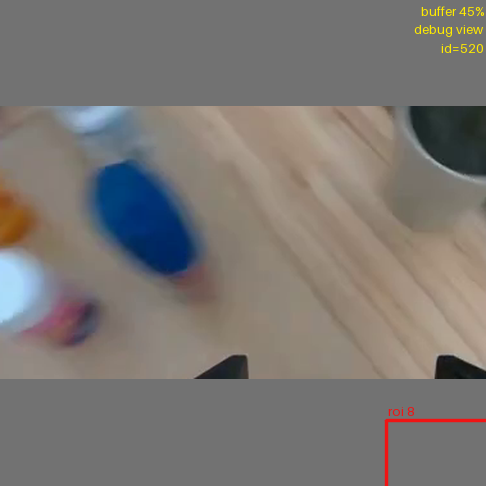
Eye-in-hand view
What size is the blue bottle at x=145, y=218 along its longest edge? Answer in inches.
approximately 2.6 inches
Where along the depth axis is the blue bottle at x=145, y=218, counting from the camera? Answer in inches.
approximately 8.0 inches
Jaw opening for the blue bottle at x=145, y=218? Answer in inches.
approximately 1.3 inches
